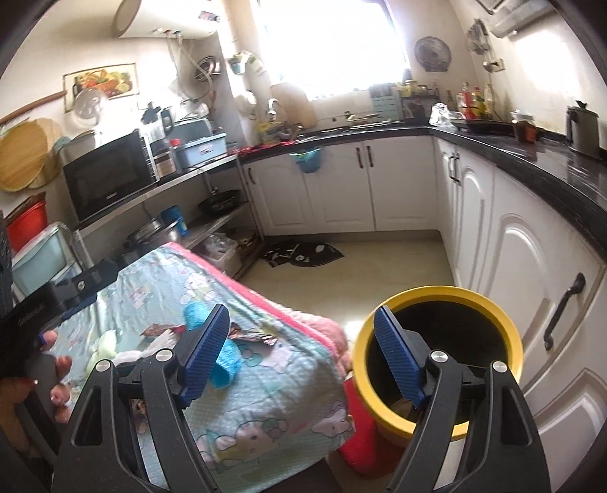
- So how far away from us is pixel (x=429, y=178) in this picture? No need to be exact.
- Approximately 1.2 m
- Tell me how far into the scene pixel (x=222, y=85) sits, measured from the camera. No need to be exact.
- Approximately 1.5 m
- Find the distance between pixel (x=260, y=194) and the camera. No need to be exact.
- Approximately 1.6 m
- Can you tell how far pixel (x=226, y=215) is from the camera? No need to be exact.
- Approximately 1.5 m
